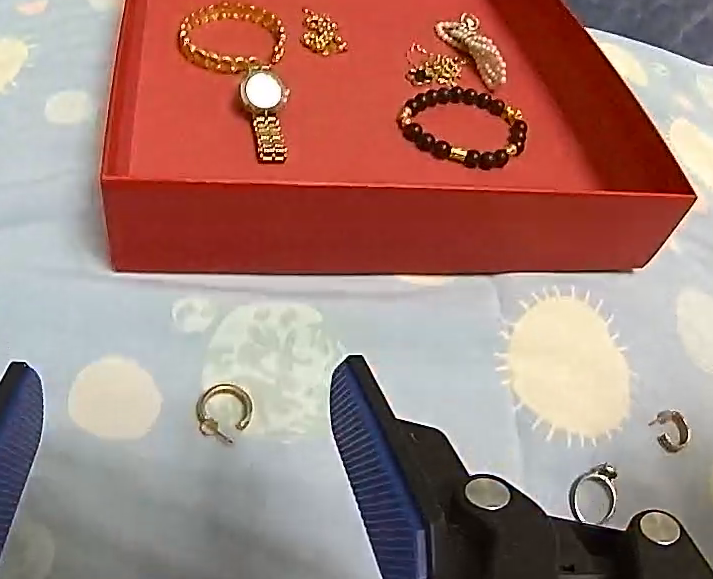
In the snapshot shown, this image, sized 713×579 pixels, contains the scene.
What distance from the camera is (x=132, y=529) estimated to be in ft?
0.540

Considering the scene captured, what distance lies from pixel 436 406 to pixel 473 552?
0.449 feet

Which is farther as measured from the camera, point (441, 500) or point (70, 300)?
point (70, 300)

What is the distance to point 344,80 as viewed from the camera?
0.307 metres

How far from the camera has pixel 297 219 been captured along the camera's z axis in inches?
7.98

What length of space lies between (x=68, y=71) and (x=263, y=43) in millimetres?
105

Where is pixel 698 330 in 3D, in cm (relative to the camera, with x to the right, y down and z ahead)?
(17.1, 2.4, 27.3)

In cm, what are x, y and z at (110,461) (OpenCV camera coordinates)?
(-7.2, 5.4, 17.4)

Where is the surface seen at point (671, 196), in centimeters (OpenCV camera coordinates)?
(13.4, -3.3, 23.3)

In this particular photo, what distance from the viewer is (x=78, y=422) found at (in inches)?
6.98

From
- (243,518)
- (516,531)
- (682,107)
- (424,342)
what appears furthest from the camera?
(682,107)

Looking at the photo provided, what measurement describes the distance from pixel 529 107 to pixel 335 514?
0.244 metres

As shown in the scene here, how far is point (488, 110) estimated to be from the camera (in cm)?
31.9

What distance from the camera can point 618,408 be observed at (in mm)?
235

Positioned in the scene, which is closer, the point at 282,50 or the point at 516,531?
the point at 516,531

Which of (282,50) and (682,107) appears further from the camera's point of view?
(682,107)

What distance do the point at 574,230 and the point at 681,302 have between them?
0.092 metres

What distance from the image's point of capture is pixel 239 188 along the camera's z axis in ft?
0.610

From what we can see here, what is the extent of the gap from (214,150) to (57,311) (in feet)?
0.332

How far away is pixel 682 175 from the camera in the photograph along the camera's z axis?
0.244m

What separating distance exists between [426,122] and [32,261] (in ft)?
0.644

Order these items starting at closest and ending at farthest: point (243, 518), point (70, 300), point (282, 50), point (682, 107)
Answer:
1. point (243, 518)
2. point (70, 300)
3. point (282, 50)
4. point (682, 107)

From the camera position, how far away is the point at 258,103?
10.44 inches
